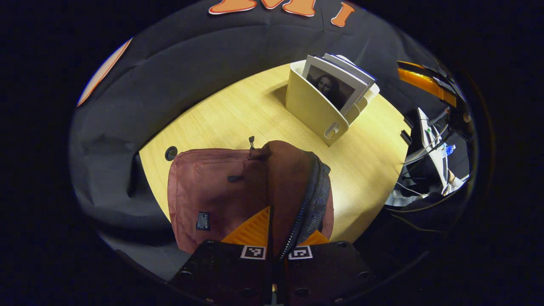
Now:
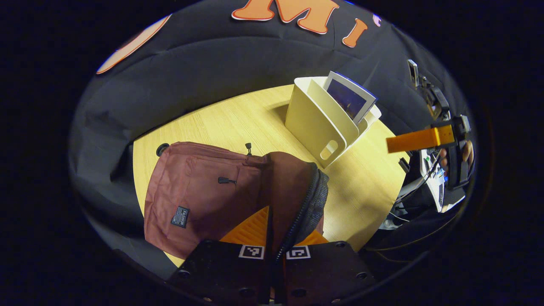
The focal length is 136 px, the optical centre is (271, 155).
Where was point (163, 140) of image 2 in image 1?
[168, 143]
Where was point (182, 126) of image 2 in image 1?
[184, 125]
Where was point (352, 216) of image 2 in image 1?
[359, 192]
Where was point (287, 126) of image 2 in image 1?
[288, 109]
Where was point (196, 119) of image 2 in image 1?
[196, 115]
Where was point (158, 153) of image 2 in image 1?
[167, 157]
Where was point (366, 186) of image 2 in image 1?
[371, 161]
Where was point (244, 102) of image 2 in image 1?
[240, 90]
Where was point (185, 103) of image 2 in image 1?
[181, 103]
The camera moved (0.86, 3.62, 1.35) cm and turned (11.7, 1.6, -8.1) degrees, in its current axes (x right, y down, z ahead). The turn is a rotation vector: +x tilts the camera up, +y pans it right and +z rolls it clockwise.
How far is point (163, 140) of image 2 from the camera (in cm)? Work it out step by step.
Match in image 1: (168, 143)
Lens distortion: too large to triangulate
Depth ≈ 35.8 cm
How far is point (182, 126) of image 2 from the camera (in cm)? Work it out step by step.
Match in image 1: (184, 125)
Lens distortion: too large to triangulate
Depth ≈ 40.6 cm
